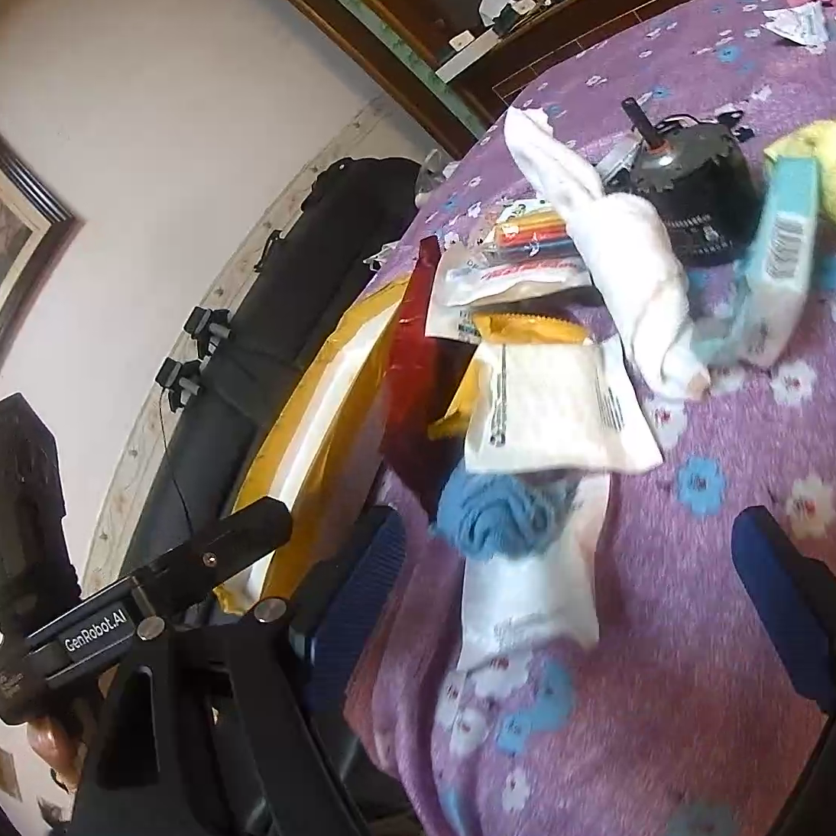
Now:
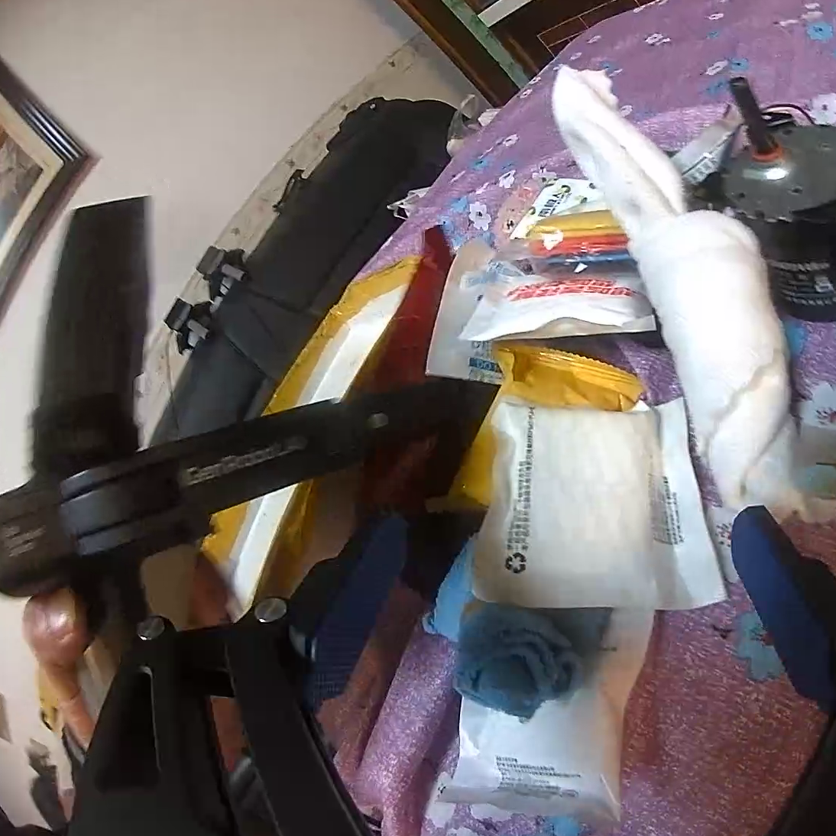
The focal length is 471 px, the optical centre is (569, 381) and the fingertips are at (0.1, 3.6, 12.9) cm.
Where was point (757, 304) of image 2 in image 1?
[655, 247]
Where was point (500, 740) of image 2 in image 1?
[496, 608]
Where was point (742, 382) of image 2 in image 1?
[648, 295]
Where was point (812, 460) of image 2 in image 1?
[704, 338]
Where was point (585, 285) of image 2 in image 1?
[539, 264]
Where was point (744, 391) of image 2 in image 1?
[650, 301]
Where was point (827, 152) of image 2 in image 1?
[701, 139]
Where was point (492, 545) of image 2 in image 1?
[481, 430]
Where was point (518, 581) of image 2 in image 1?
[501, 452]
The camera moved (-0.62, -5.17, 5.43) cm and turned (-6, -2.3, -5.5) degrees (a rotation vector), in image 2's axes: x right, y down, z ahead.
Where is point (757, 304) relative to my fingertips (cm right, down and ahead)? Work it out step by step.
Same point in image 1: (655, 247)
Lens distortion: small
Without the rotation = (655, 247) rotated by (6, 2.3, 5.5) degrees = (694, 201)
Parallax in y = 201 - 304 = -103 px
Pixels from centre = 201 - 381 = -180 px
Depth = (focal length * move down - pixels from centre * move ahead) / parallax = (471 * (-5.17) - (-180) * 5.43) / (-103) = (-2435.07 - (-977.4)) / (-103) = -1457.67 / (-103) = 14.2 cm
Right of the camera: about 6.1 cm
Down from the camera: about -2.5 cm
Offset = (right, down, depth) - fingertips = (6.1, -2.5, 14.2) - (0.1, 3.6, 12.9) = (6.0, -6.1, 1.3) cm
Is that point where the fingertips would close? no
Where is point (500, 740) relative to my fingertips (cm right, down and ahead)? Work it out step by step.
Same point in image 1: (496, 608)
Lens distortion: too large to triangulate
Depth by eye: about 12.3 cm
Right of the camera: about -2.3 cm
Down from the camera: about 12.1 cm
Offset = (right, down, depth) - fingertips = (-2.3, 12.1, 12.3) - (0.1, 3.6, 12.9) = (-2.4, 8.5, -0.6) cm
Is that point where the fingertips would close? no
